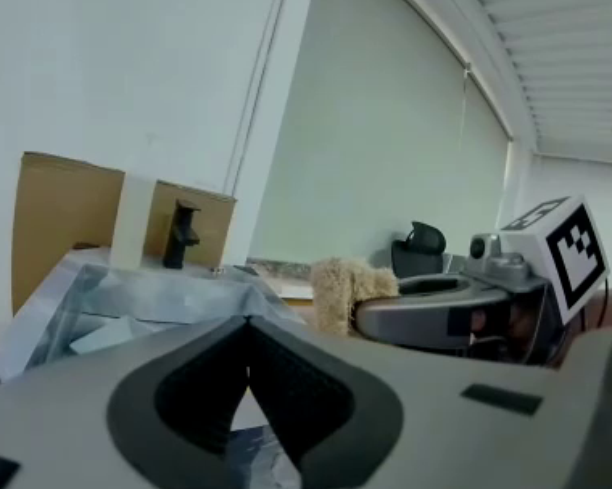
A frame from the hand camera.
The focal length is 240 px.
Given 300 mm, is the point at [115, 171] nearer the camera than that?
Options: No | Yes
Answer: No
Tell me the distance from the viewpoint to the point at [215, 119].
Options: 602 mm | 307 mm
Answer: 602 mm
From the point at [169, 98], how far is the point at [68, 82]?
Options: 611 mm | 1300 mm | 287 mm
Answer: 287 mm
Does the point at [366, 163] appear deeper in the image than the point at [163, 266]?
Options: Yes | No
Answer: Yes
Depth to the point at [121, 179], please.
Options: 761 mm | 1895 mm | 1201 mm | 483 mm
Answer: 483 mm
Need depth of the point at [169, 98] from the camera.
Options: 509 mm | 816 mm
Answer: 509 mm
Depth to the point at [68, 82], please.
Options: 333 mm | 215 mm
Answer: 333 mm
